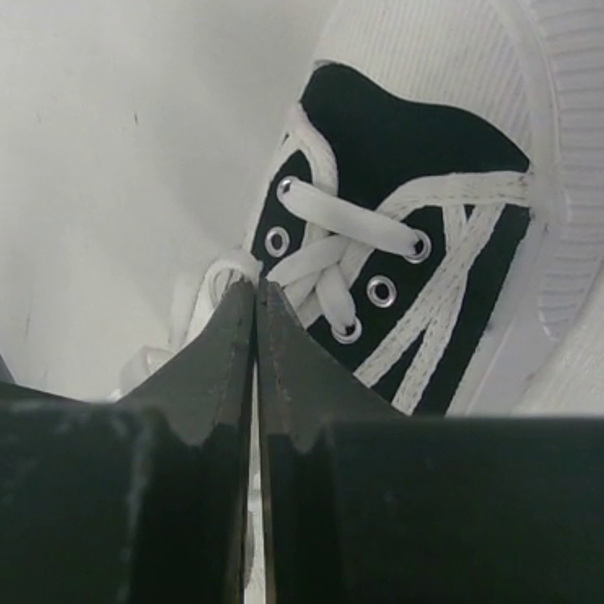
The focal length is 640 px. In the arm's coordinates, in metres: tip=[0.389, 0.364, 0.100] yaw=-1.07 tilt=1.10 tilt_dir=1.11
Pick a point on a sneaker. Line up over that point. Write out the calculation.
Sneaker: at (432, 222)
Going straight down, the gripper lands at: (356, 281)
Offset right in the picture: about 0.020 m
Offset up in the picture: about 0.018 m
Picture right, in the arm's axes = (cos(yaw), sin(yaw)) = (cos(-1.07), sin(-1.07)) = (0.480, -0.877)
Picture up, in the arm's axes = (-sin(yaw), cos(yaw)) = (0.877, 0.480)
Move = offset right * picture right + offset up * picture up = 0.020 * (0.480, -0.877) + 0.018 * (0.877, 0.480) = (0.025, -0.009) m
Target = tip + move = (0.389, 0.364) + (0.025, -0.009) = (0.414, 0.355) m
Distance to move = sqrt(0.025^2 + (-0.009)^2) = 0.027 m
Lined up before moving (within 0.02 m)? 0.027 >= 0.02, so no
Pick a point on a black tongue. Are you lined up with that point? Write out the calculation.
Black tongue: at (388, 140)
Going straight down, the gripper lands at: (356, 281)
Offset right in the picture: about 0.005 m
Offset up in the picture: about 0.038 m
Picture right, in the arm's axes = (cos(yaw), sin(yaw)) = (cos(-1.07), sin(-1.07)) = (0.480, -0.877)
Picture up, in the arm's axes = (-sin(yaw), cos(yaw)) = (0.877, 0.480)
Move = offset right * picture right + offset up * picture up = 0.005 * (0.480, -0.877) + 0.038 * (0.877, 0.480) = (0.036, 0.014) m
Target = tip + move = (0.389, 0.364) + (0.036, 0.014) = (0.425, 0.378) m
Distance to move = sqrt(0.036^2 + 0.014^2) = 0.039 m
Lined up (within 0.02 m)? 0.039 >= 0.02, so no
